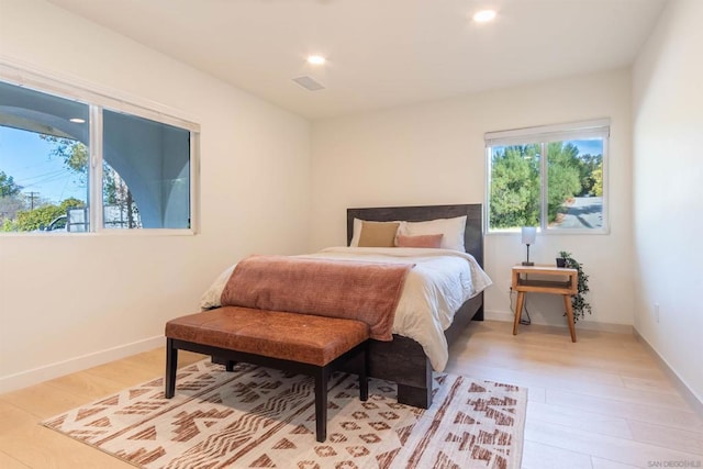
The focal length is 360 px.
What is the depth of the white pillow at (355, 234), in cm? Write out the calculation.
Endpoints: (358, 218), (353, 247)
Actual size ≈ 33.5 cm
Size in the image = √((358 − 353)² + (247 − 218)²) = 29 px
Distance = focal length × actual size ÷ size in the image = 360 × 33.5 ÷ 29 = 415.9 cm
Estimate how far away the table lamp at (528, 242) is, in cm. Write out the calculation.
Endpoints: (529, 226), (529, 266)
Actual size ≈ 37.5 cm
Size in the image = 266 − 226 = 40 px
Distance = focal length × actual size ÷ size in the image = 360 × 37.5 ÷ 40 = 337.5 cm
